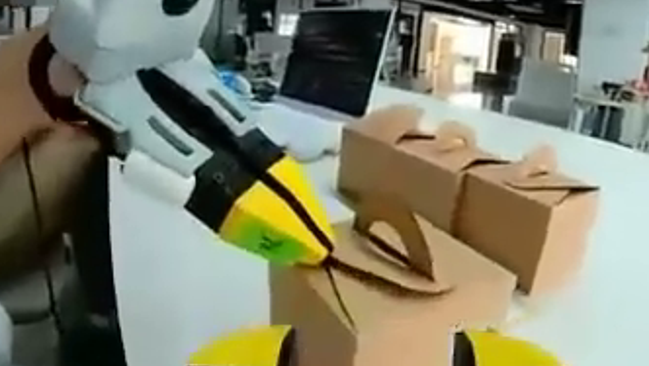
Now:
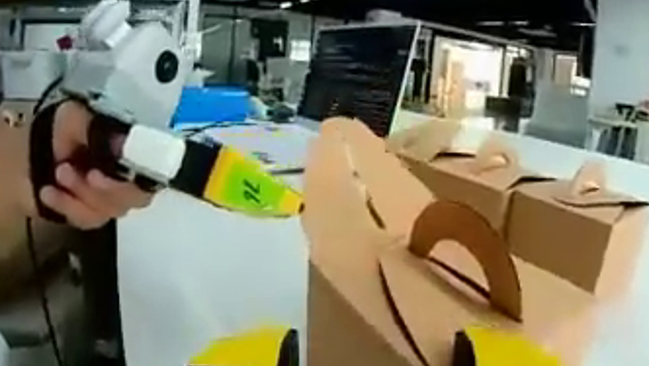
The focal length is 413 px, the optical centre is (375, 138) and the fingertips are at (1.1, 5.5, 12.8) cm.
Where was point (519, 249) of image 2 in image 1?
[464, 230]
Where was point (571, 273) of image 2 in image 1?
[511, 254]
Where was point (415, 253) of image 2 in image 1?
[358, 231]
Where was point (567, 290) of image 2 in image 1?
[486, 266]
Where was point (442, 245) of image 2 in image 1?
[378, 225]
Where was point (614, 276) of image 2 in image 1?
[561, 260]
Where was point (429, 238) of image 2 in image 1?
[368, 219]
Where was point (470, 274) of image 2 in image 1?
[398, 249]
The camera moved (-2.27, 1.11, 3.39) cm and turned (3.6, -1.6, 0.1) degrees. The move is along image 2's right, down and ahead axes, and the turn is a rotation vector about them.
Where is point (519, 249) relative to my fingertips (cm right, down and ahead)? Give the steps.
Match in image 1: (464, 230)
Lens distortion: too large to triangulate
Depth ≈ 32.0 cm
Right of the camera ≈ 12.0 cm
Down from the camera ≈ 9.2 cm
From the fingertips = (right, down, depth) - fingertips = (12.0, 9.2, 32.0) - (1.1, 5.5, 12.8) = (10.9, 3.7, 19.2) cm
Would closing now pinch that exact spot? no
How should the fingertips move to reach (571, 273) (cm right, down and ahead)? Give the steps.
Match in image 1: (511, 254)
Lens distortion: too large to triangulate
Depth ≈ 27.8 cm
Right of the camera ≈ 15.0 cm
Down from the camera ≈ 10.3 cm
From the fingertips = (right, down, depth) - fingertips = (15.0, 10.3, 27.8) - (1.1, 5.5, 12.8) = (13.9, 4.8, 15.0) cm
Would closing now pinch that exact spot? no
